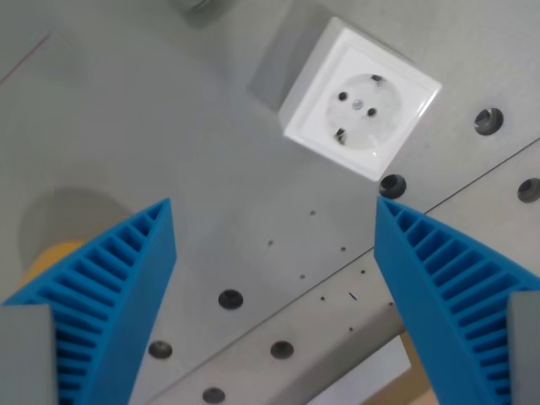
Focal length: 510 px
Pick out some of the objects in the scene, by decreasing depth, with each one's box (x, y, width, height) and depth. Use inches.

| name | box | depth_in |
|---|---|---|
| orange round object | [18, 240, 67, 49] | 13.2 |
| white power socket | [279, 18, 162, 163] | 11.1 |

